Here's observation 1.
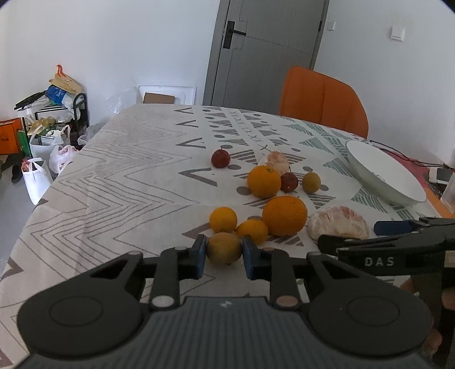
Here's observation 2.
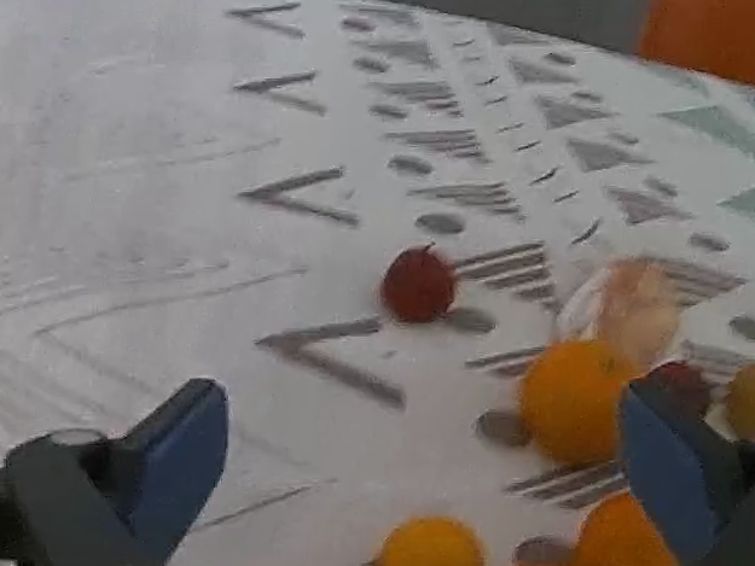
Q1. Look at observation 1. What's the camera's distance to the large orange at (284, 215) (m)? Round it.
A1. ~0.18 metres.

